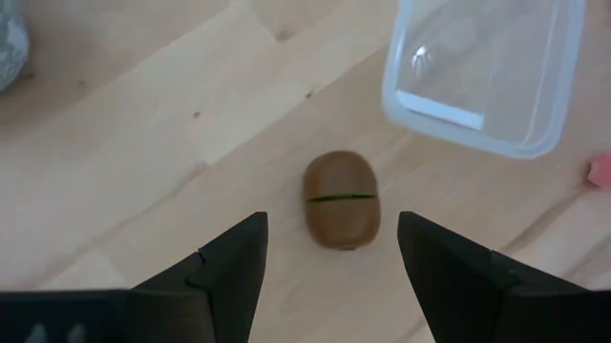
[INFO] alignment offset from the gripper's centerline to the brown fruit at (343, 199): right: 0.011 metres and down: 0.024 metres
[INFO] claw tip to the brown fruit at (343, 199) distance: 0.080 metres
